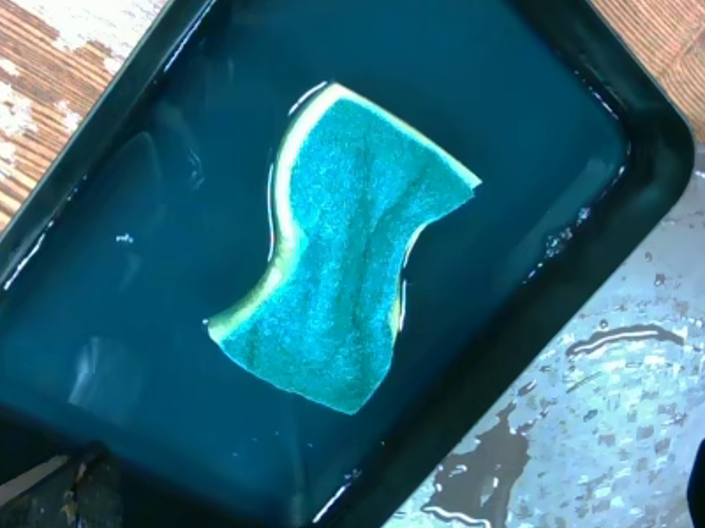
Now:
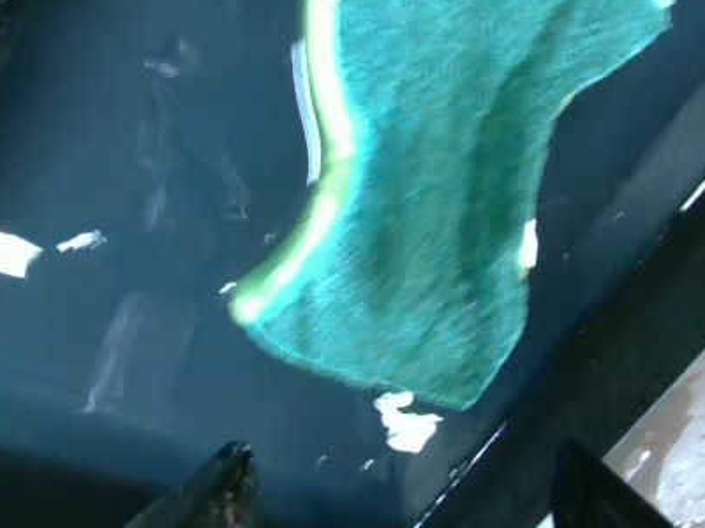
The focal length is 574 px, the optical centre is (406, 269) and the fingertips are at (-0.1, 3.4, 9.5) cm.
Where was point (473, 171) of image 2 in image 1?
[362, 263]
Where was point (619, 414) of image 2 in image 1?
[458, 426]
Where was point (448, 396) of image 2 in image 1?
[339, 406]
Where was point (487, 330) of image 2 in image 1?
[367, 363]
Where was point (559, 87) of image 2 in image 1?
[413, 221]
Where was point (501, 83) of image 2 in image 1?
[379, 217]
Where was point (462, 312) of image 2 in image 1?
[352, 350]
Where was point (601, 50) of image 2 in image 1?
[436, 205]
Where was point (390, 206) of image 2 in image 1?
[311, 279]
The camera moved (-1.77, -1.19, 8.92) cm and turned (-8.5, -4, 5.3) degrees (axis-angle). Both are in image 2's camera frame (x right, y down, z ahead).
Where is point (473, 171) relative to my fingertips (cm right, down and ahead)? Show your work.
In image 1: (362, 263)
Lens distortion: small
Without the rotation = (362, 263) rotated by (8.5, 4, -5.3) degrees = (398, 180)
Disparity in x = 398 - 473 = -75 px
Pixels from centre = 398 - 406 = -8 px
Depth = (focal length * move right - pixels from centre * move ahead) / disparity = (574 * (-1.77) - (-8) * 8.92) / (-75) = (-1015.98 - (-71.36)) / (-75) = -944.62 / (-75) = 12.6 cm
Right of the camera = (x - centre x) * depth / focal length = (473 - 406) * 12.6 / 574 = 1.5 cm
Down from the camera = (y - centre y) * depth / focal length = (171 - 269) * 12.6 / 574 = -2.2 cm
Offset = (right, down, depth) - fingertips = (1.5, -2.2, 12.6) - (-0.1, 3.4, 9.5) = (1.6, -5.6, 3.1) cm
Is that point where the fingertips would close? no
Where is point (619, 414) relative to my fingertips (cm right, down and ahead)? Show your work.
In image 1: (458, 426)
Lens distortion: small
Without the rotation = (458, 426) rotated by (8.5, 4, -5.3) degrees = (507, 331)
Disparity in x = 507 - 619 = -112 px
Pixels from centre = 507 - 406 = 101 px
Depth = (focal length * move right - pixels from centre * move ahead) / disparity = (574 * (-1.77) - 101 * 8.92) / (-112) = (-1015.98 - 900.92) / (-112) = -1916.9 / (-112) = 17.1 cm
Right of the camera = (x - centre x) * depth / focal length = (619 - 406) * 17.1 / 574 = 6.3 cm
Down from the camera = (y - centre y) * depth / focal length = (414 - 269) * 17.1 / 574 = 4.3 cm
Offset = (right, down, depth) - fingertips = (6.3, 4.3, 17.1) - (-0.1, 3.4, 9.5) = (6.4, 0.9, 7.6) cm
Is that point where the fingertips would close? no
